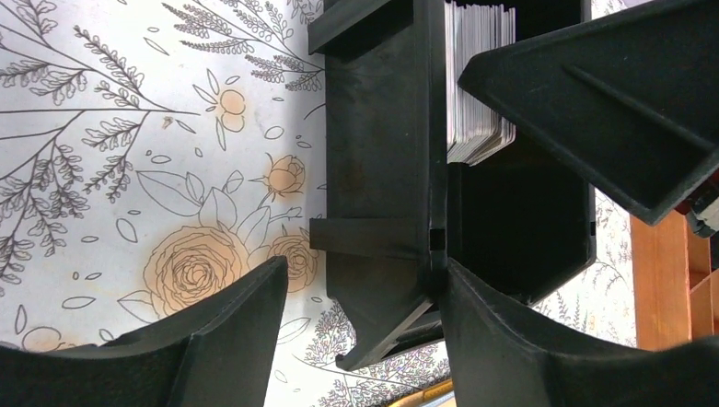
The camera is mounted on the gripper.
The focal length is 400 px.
The camera sees the spot at (559,146) at a depth of 128 millimeters.
Looking at the spot at (205,182) and the spot at (644,320), what sits nearer the lens is the spot at (205,182).
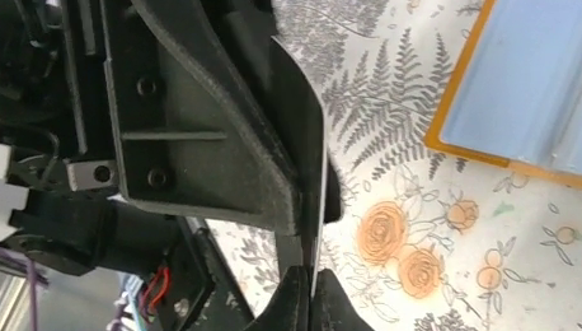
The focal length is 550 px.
The camera sees the spot at (97,303) at a depth of 628 millimeters.
Looking at the spot at (296,312) and the spot at (54,83), what sits nearer the lens is the spot at (296,312).
